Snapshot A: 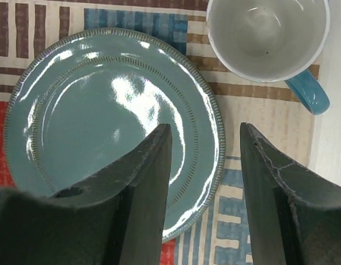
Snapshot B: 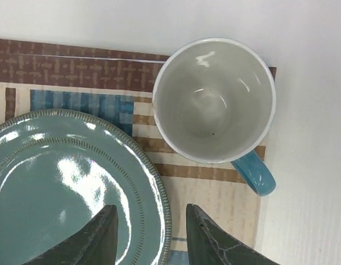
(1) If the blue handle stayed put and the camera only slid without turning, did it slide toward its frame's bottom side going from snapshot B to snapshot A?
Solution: Yes
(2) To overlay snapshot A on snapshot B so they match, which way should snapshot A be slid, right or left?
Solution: Left
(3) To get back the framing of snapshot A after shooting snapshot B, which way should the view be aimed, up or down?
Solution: Down
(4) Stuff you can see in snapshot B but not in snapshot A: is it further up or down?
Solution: Up
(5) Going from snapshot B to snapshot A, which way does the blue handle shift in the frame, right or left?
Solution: Right
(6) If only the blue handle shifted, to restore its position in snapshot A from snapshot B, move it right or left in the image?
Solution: Right
